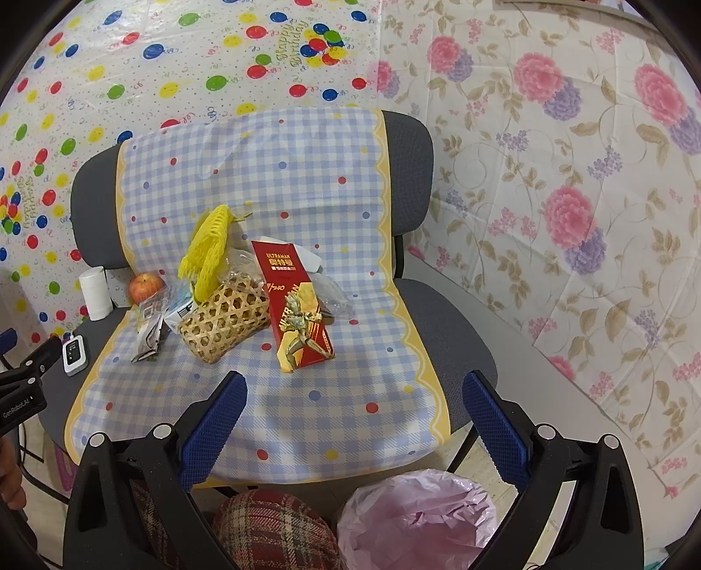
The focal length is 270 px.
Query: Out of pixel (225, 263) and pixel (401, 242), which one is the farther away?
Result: Pixel (401, 242)
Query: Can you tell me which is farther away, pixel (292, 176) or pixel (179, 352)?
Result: Pixel (292, 176)
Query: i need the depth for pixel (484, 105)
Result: Around 40 cm
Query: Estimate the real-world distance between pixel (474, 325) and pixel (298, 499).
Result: Around 55 cm
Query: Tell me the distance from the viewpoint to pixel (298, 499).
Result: Around 26 cm
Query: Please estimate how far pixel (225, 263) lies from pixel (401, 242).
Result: Around 37 cm
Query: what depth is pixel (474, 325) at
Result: Around 63 cm
